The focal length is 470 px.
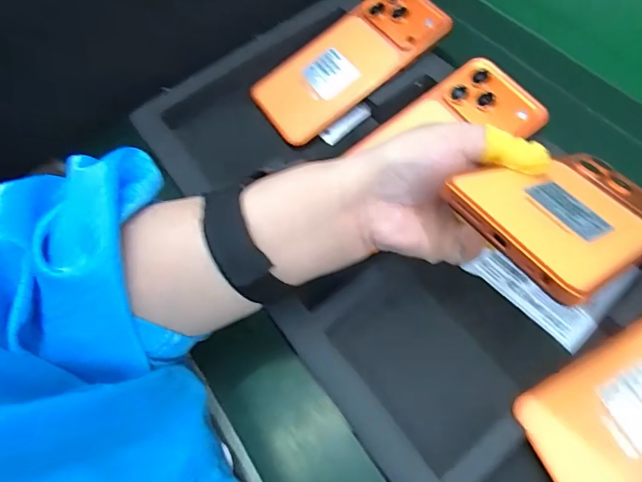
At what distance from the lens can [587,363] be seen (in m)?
0.25

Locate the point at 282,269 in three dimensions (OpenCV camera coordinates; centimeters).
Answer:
(-1.7, 1.4, 24.8)

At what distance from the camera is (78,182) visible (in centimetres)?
27.4

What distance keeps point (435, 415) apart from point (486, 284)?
0.286 feet

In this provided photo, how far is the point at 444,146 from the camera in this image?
0.22m

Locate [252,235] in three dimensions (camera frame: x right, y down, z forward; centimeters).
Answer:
(-3.0, -0.4, 24.0)

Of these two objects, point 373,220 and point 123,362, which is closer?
point 373,220

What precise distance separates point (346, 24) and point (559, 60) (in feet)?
0.64

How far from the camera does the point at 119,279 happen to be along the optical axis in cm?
25.2

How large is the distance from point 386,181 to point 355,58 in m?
0.20

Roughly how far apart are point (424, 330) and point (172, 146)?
0.781ft

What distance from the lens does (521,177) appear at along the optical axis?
22.5cm

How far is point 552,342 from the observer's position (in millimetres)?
272

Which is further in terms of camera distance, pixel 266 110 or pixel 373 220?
pixel 266 110

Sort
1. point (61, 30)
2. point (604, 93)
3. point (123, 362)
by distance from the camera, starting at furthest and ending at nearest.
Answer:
point (61, 30), point (604, 93), point (123, 362)

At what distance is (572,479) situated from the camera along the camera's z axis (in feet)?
0.72

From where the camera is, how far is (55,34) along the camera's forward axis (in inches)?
16.38

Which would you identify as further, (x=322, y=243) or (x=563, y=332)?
(x=563, y=332)

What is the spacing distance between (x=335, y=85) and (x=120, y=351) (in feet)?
0.81

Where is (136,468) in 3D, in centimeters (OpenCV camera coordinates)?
(-7.5, 9.7, 22.9)

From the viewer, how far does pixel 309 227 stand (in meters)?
0.23

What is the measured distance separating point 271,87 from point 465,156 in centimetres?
22.6

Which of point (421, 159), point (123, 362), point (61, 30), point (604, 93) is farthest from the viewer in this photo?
point (61, 30)
